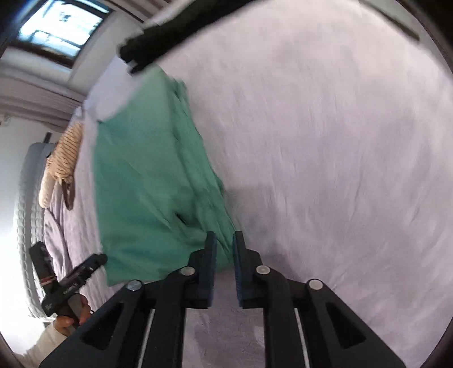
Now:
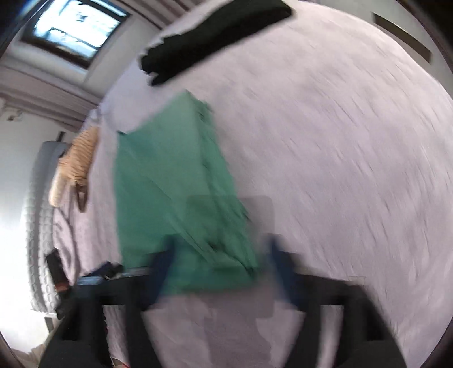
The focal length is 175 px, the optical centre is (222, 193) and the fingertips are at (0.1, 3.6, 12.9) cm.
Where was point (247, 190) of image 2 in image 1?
[221, 159]
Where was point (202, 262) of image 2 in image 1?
[176, 241]
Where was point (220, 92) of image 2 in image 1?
[197, 70]
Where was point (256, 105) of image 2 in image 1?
[231, 77]
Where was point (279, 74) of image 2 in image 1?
[254, 46]
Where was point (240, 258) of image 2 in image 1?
[215, 232]
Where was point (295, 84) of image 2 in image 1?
[271, 53]
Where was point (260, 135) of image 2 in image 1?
[235, 103]
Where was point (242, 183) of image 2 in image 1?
[216, 152]
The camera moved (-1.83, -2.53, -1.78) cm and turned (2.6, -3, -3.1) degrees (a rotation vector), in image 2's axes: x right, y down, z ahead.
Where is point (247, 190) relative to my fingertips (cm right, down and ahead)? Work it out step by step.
Match in image 1: (221, 159)
Lens distortion: small
Without the rotation = (221, 159) rotated by (-2.6, 3, 3.1) degrees = (232, 167)
Parallax in y = 167 - 190 = -23 px
Pixels from centre = 167 - 193 = -26 px
Depth = (focal length * move down - pixels from centre * move ahead) / parallax = (175 * (-2.53) - (-26) * (-1.78)) / (-23) = (-442.75 - 46.28) / (-23) = -489.03 / (-23) = 21.3 cm
Right of the camera = (x - centre x) * depth / focal length = (247 - 222) * 21.3 / 175 = 3.0 cm
Down from the camera = (y - centre y) * depth / focal length = (190 - 193) * 21.3 / 175 = -0.4 cm
Offset = (right, down, depth) - fingertips = (3.0, -0.4, 21.3) - (0.1, 3.6, 12.9) = (2.9, -4.0, 8.4) cm
Between the fingers? no
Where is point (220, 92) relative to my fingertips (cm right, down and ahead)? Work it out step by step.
Match in image 1: (197, 70)
Lens distortion: too large to triangulate
Depth by eye ~ 27.6 cm
Right of the camera ~ -0.3 cm
Down from the camera ~ -18.1 cm
Offset = (right, down, depth) - fingertips = (-0.3, -18.1, 27.6) - (0.1, 3.6, 12.9) = (-0.4, -21.7, 14.7) cm
Between the fingers? no
